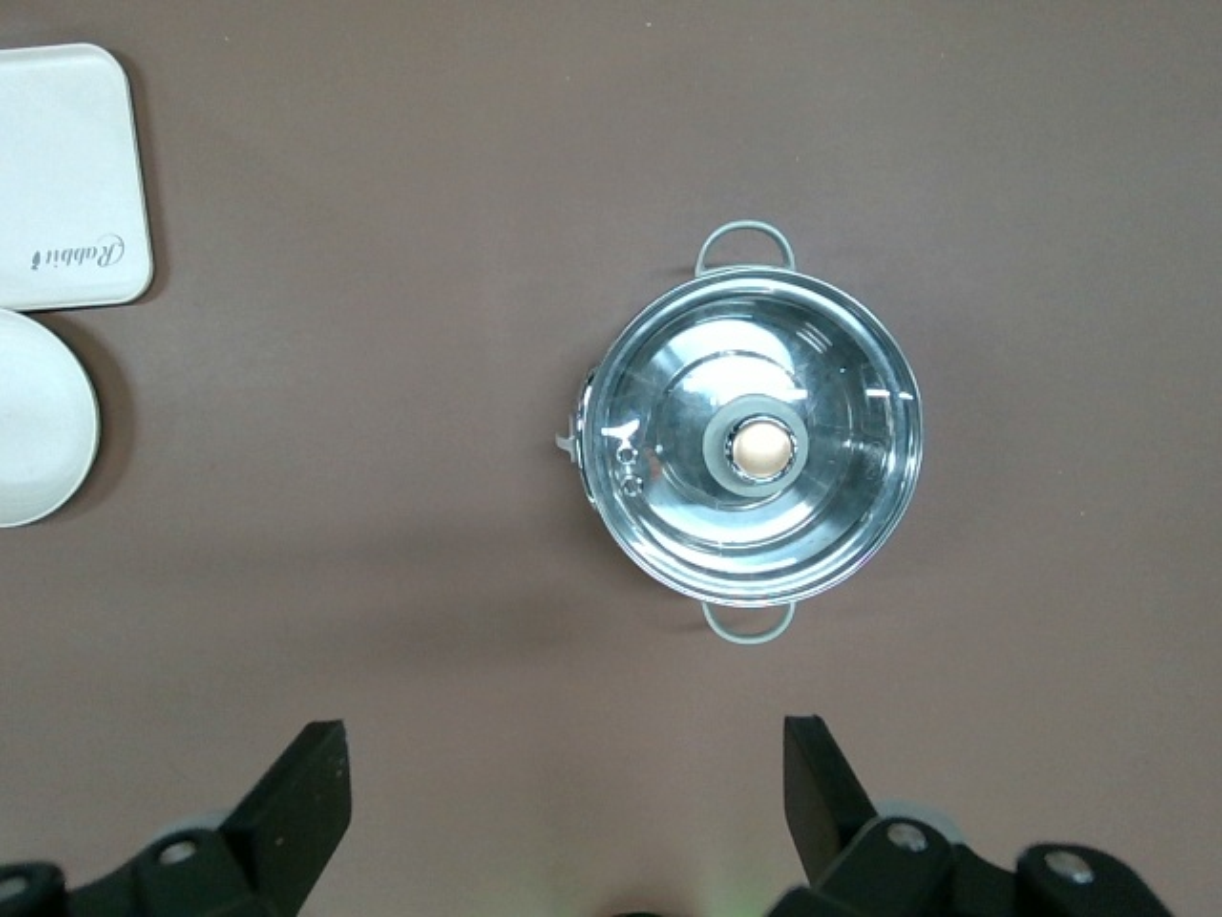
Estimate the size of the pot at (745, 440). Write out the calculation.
Real size ~ 24.2 cm
Opposite edges: (636, 562), (869, 312)
Apparent size = sqrt((869 - 636)**2 + (562 - 312)**2) = 342 px
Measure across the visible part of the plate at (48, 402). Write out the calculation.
Real size ~ 16.4 cm
Opposite edges: (49, 333), (49, 514)
Apparent size = 514 - 333 = 181 px
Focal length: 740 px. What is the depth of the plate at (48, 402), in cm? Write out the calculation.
Depth = focal length * real size / apparent size = 740 * 16.4 / 181 = 67.0 cm
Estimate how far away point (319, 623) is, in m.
0.686
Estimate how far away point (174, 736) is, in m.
0.703
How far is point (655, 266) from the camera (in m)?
0.642
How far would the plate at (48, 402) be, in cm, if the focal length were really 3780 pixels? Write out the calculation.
Depth = focal length * real size / apparent size = 3780 * 16.4 / 181 = 342.5 cm
